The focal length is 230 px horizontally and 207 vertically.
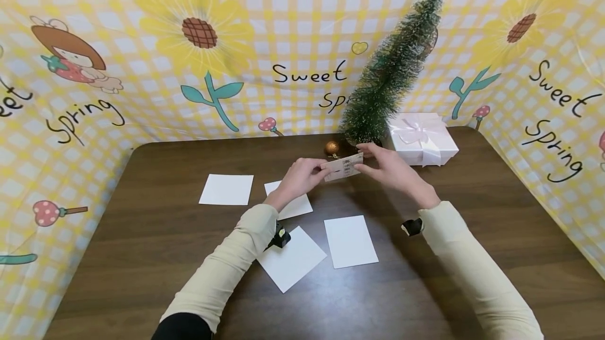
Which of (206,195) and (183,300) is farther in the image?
(206,195)

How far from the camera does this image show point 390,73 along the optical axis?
43.0 cm

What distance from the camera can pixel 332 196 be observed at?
1.803 feet

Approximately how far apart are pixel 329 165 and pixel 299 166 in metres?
0.07

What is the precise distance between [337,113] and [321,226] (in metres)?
0.34

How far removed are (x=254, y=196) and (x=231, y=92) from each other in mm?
272

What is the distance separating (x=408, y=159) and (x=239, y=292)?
496 mm

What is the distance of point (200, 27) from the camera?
0.40 metres

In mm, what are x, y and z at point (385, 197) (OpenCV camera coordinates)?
(174, 73, 549)

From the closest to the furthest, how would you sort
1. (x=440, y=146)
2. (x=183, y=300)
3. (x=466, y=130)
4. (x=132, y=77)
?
1. (x=183, y=300)
2. (x=132, y=77)
3. (x=440, y=146)
4. (x=466, y=130)

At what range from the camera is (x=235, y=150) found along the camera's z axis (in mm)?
632

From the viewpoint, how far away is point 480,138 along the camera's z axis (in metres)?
0.69

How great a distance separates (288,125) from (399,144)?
0.30m

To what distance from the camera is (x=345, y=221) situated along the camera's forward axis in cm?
50.6

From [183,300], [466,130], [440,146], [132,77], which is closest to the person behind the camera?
[183,300]

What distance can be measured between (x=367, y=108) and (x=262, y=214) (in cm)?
31.2

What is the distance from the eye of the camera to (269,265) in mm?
440

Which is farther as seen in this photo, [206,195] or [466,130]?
[466,130]

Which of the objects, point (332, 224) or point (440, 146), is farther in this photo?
point (440, 146)

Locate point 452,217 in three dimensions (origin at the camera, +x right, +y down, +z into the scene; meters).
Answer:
(0.217, 0.081, 0.358)

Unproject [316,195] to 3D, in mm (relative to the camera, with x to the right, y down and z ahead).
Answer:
(10, 67, 551)

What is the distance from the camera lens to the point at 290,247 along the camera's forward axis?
1.526 feet

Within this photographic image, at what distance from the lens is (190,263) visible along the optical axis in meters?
0.45
